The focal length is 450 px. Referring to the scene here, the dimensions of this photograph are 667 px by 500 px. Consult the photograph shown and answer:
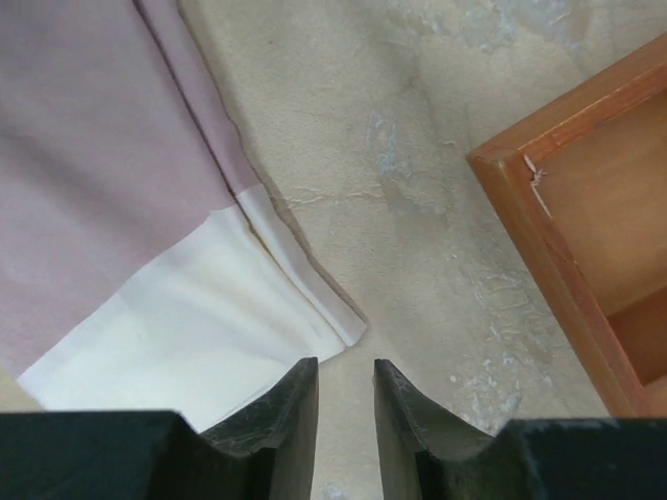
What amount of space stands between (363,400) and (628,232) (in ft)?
0.43

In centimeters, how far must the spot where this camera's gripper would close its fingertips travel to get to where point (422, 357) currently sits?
6.3

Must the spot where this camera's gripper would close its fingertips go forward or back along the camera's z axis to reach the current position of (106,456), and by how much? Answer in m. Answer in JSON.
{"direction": "back", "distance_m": 0.114}

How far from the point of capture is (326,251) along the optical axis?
0.19m

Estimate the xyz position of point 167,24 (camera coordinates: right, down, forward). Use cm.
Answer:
(-6.3, -8.5, 17.3)

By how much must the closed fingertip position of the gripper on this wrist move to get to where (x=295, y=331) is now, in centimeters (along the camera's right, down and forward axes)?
(-2.0, -0.2, 5.3)

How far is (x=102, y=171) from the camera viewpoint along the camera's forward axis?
18.9cm

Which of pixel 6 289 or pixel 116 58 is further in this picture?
pixel 6 289

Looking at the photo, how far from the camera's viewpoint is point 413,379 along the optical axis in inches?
7.86

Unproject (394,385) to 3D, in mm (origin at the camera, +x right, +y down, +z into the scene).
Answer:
(15, 33, 109)

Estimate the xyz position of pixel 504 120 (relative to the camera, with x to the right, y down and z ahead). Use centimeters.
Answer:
(6.6, -5.0, 17.0)

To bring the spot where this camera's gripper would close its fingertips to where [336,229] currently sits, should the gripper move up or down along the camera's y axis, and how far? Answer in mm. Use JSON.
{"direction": "up", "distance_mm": 46}

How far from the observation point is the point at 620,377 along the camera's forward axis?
0.14 m

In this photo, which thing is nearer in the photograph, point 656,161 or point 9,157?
point 656,161

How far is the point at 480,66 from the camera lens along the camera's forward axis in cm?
16.7

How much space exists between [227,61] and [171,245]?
0.255 feet

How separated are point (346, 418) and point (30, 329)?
15.0 centimetres

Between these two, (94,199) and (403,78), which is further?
(94,199)

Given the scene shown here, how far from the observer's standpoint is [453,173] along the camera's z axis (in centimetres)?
17.7

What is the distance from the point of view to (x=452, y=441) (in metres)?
0.07

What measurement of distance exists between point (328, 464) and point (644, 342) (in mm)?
145

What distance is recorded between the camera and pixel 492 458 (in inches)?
1.54

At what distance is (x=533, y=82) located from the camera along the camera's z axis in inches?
6.53

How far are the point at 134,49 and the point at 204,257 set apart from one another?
8.5cm
